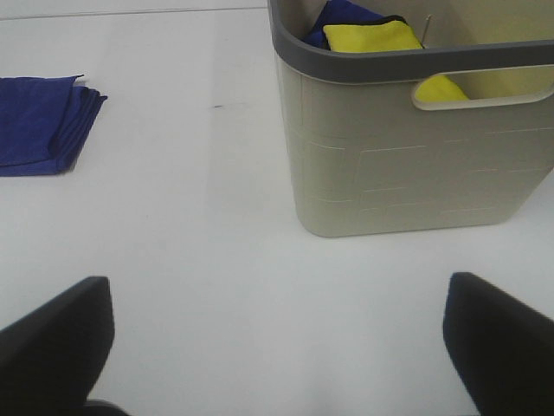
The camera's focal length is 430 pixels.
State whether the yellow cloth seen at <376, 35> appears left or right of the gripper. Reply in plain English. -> Should be right.
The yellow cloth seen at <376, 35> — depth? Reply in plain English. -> Close to 49.4 centimetres.
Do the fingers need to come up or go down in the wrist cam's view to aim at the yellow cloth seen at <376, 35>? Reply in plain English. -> I'd say up.
